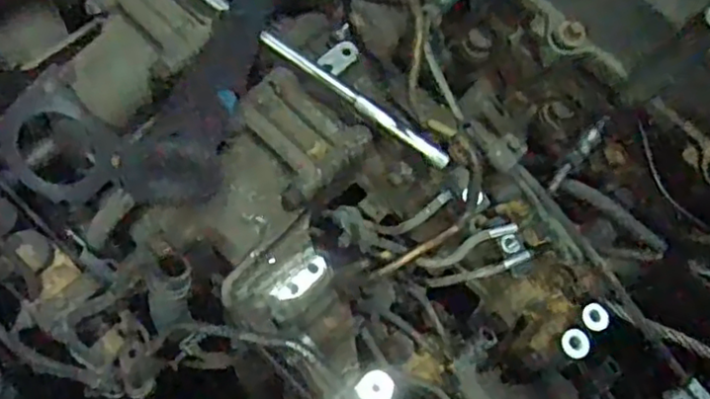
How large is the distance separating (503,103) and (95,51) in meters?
0.377

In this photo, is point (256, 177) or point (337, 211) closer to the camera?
point (256, 177)

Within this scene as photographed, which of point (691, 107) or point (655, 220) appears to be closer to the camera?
point (691, 107)

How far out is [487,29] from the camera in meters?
0.606

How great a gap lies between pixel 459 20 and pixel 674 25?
196 mm

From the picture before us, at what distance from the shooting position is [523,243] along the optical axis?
566 millimetres

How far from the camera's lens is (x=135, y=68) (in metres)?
0.587

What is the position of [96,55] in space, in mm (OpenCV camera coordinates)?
(-230, -128, 590)

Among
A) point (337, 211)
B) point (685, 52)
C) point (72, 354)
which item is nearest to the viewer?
point (685, 52)

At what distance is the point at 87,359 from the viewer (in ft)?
1.795

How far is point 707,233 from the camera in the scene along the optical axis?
53.9cm

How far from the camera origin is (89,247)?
2.025 feet

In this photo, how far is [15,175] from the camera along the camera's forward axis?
601 millimetres

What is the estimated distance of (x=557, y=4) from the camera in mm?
537

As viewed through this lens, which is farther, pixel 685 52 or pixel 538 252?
pixel 538 252

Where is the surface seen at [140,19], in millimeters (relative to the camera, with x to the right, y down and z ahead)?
(-188, -159, 582)

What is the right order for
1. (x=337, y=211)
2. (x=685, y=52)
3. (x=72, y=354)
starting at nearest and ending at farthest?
(x=685, y=52), (x=72, y=354), (x=337, y=211)

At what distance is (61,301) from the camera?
542 millimetres

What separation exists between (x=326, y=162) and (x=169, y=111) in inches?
5.84

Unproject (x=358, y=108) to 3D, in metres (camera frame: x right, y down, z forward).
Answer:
(0.003, -0.078, 0.566)

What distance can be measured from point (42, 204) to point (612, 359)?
515mm

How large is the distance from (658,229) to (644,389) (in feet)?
0.438

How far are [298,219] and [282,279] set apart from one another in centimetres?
5.3
